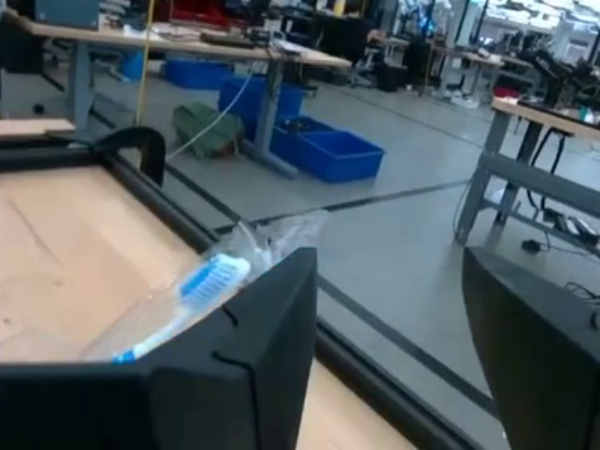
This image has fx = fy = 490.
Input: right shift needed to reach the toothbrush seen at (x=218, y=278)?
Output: No.
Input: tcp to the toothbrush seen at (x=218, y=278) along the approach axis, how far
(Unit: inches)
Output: Around 3.0 inches to go.
